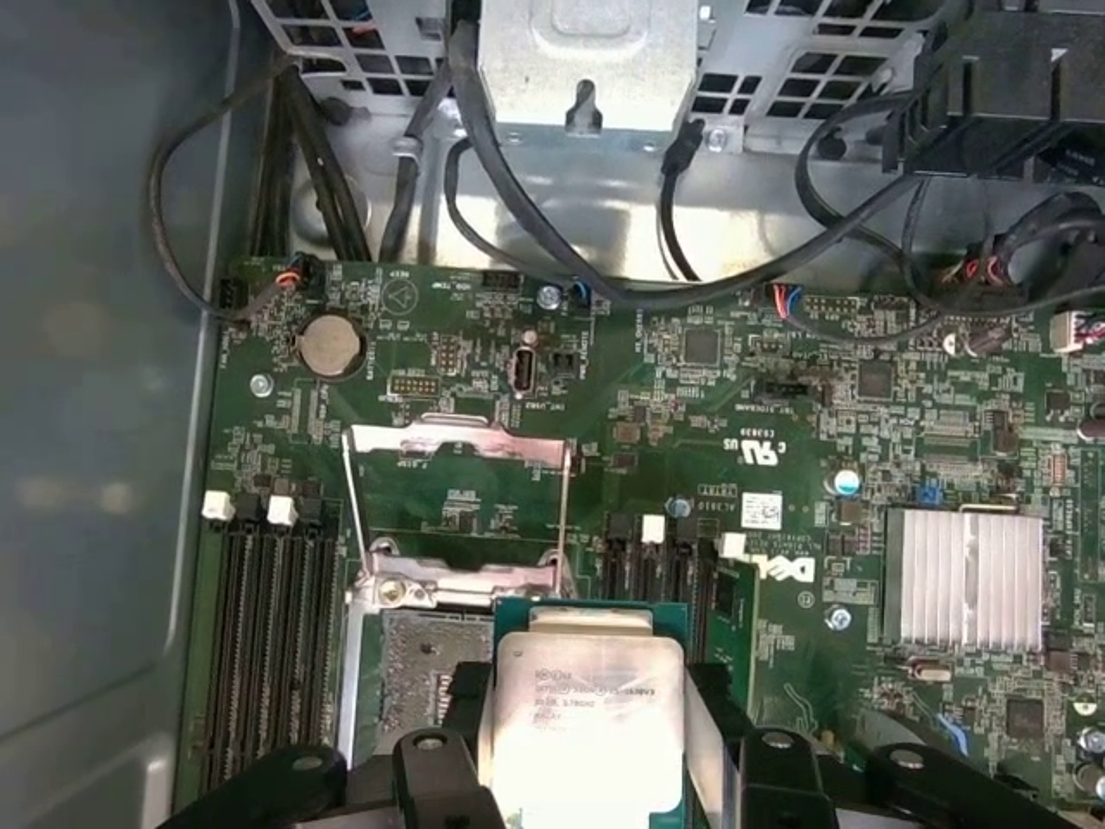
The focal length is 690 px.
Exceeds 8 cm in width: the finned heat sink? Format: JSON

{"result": false}

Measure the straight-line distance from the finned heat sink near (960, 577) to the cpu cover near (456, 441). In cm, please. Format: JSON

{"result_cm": 16.4}

